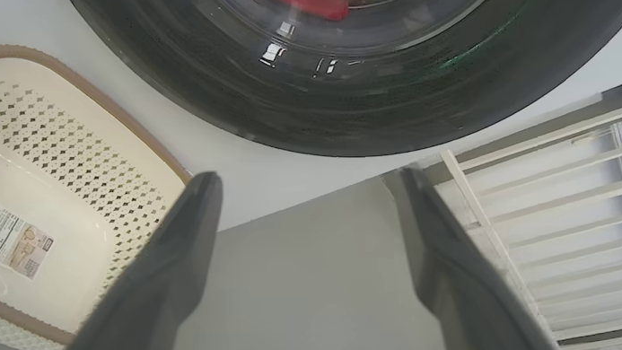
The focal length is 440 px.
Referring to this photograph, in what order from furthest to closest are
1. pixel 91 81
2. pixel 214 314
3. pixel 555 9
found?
pixel 214 314 → pixel 91 81 → pixel 555 9

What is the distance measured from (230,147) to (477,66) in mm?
279

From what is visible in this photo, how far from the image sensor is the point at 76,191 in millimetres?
528

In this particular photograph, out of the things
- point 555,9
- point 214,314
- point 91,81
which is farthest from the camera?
point 214,314

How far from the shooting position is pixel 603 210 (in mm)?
1616

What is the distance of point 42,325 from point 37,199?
0.206 meters

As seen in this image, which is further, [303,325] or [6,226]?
[303,325]

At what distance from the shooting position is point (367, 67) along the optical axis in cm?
38.6

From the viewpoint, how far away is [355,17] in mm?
404

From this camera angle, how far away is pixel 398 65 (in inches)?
14.86

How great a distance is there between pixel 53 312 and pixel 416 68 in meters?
0.444

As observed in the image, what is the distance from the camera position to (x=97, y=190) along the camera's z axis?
1.740ft

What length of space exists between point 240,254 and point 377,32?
1.656ft

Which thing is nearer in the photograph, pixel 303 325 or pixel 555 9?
pixel 555 9

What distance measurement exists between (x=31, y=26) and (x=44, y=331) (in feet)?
0.909

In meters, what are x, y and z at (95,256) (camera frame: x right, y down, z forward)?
(-0.255, 0.096, 0.532)

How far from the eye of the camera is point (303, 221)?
3.227 feet

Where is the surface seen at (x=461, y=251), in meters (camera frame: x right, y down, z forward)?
(0.027, 0.014, 0.082)

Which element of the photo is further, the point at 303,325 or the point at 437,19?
the point at 303,325

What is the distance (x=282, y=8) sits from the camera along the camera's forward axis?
1.326ft

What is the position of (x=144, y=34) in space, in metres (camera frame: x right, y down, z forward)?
(-0.141, -0.118, 0.357)

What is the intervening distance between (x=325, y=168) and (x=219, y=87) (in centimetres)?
17.6

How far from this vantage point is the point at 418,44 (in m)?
0.366
